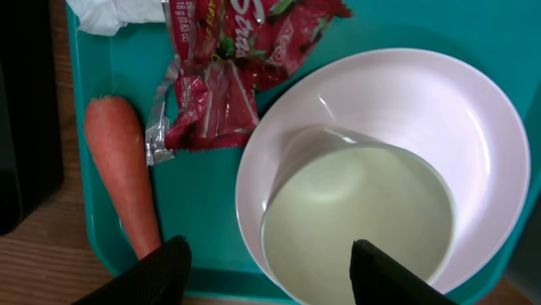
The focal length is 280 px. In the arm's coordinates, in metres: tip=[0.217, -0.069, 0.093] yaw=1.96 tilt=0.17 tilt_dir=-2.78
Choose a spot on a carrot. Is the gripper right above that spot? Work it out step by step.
Carrot: at (115, 140)
Going straight down, the gripper lands at: (268, 227)
Error right in the picture ~ -0.093 m
Error up in the picture ~ 0.020 m
Picture right, in the arm's axes = (cos(yaw), sin(yaw)) = (cos(1.96), sin(1.96)) = (-0.379, 0.925)
Picture up, in the arm's axes = (-sin(yaw), cos(yaw)) = (-0.925, -0.379)
Move = error right * picture right + error up * picture up = -0.093 * (-0.379, 0.925) + 0.020 * (-0.925, -0.379) = (0.017, -0.094) m
Target = tip + move = (0.217, -0.069) + (0.017, -0.094) = (0.234, -0.163) m
Distance to move = sqrt(0.017**2 + (-0.094)**2) = 0.096 m
Lined up (within 0.02 m)? 0.096 >= 0.02, so no
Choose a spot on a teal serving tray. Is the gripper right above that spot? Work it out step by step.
Teal serving tray: at (482, 30)
Going straight down, the gripper lands at: (268, 227)
Error right in the picture ~ 0.128 m
Error up in the picture ~ 0.086 m
Picture right, in the arm's axes = (cos(yaw), sin(yaw)) = (cos(1.96), sin(1.96)) = (-0.379, 0.925)
Picture up, in the arm's axes = (-sin(yaw), cos(yaw)) = (-0.925, -0.379)
Move = error right * picture right + error up * picture up = 0.128 * (-0.379, 0.925) + 0.086 * (-0.925, -0.379) = (-0.128, 0.086) m
Target = tip + move = (0.217, -0.069) + (-0.128, 0.086) = (0.089, 0.017) m
Distance to move = sqrt((-0.128)**2 + 0.086**2) = 0.154 m
Lined up (within 0.02 m)? 0.154 >= 0.02, so no
